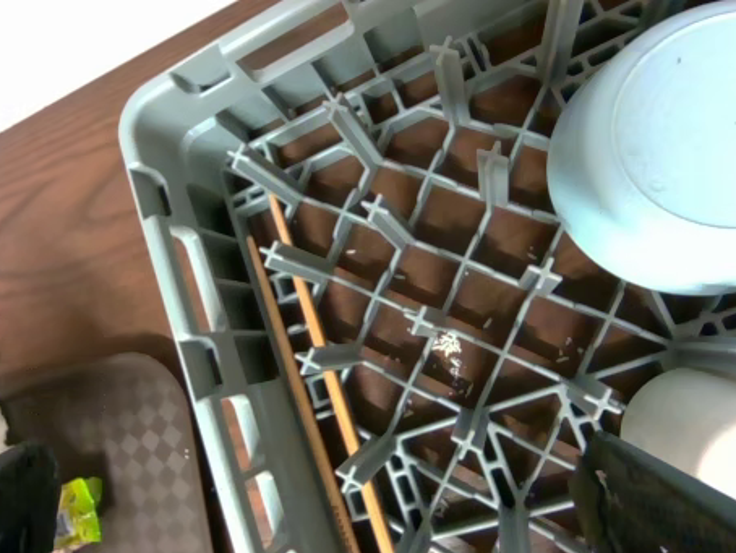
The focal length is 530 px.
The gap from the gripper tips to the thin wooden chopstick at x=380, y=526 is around 219mm.
